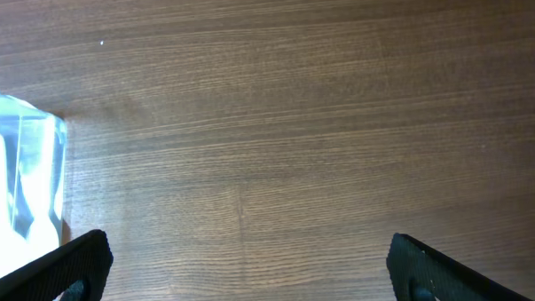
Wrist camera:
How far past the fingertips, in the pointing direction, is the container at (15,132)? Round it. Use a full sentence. Measured along the approach axis, the fingertips are short of the container at (15,132) by 0.21 m.
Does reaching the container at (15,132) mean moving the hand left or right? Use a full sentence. The container at (15,132) is positioned to the gripper's left.
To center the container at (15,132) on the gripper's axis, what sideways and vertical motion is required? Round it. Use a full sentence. To center the container at (15,132) on the tool axis, the gripper moves 0.25 m left and 0.05 m down.
